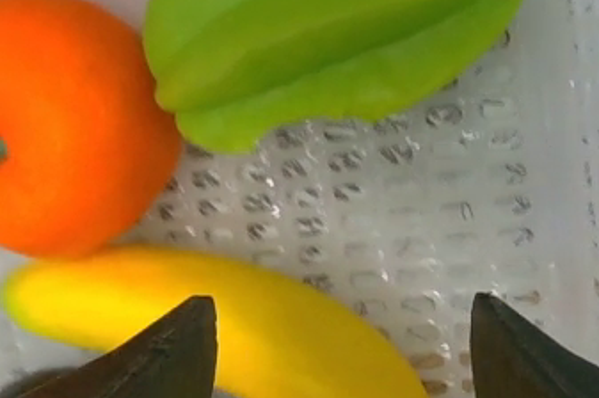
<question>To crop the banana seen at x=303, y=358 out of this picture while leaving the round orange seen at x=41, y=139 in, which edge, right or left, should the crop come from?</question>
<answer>Right.</answer>
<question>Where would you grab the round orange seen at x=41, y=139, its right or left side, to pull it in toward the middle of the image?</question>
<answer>Right.</answer>
